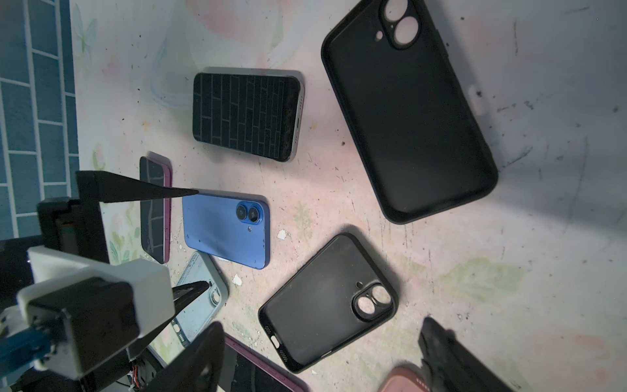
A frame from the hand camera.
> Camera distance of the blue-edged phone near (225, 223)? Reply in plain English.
The blue-edged phone near (225, 223) appears at a camera distance of 262 millimeters.
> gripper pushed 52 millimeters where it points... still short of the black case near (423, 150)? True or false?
true
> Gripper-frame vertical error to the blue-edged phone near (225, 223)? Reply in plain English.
The up/down move of the end effector in its own frame that lines it up with the blue-edged phone near (225, 223) is 49 millimeters down.
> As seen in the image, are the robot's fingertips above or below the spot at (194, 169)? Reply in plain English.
The robot's fingertips appear below the spot at (194, 169) in the image.
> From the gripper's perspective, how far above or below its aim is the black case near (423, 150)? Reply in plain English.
To line the gripper up with the black case near (423, 150) in its own frame, it must move 50 millimeters up.
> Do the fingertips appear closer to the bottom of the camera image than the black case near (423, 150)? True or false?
True.
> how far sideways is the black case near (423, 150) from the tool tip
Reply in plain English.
The side offset from the fingertips to the black case near (423, 150) works out to 75 millimeters right.
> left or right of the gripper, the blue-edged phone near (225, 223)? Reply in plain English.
From the hand's current position, the blue-edged phone near (225, 223) is to the left.
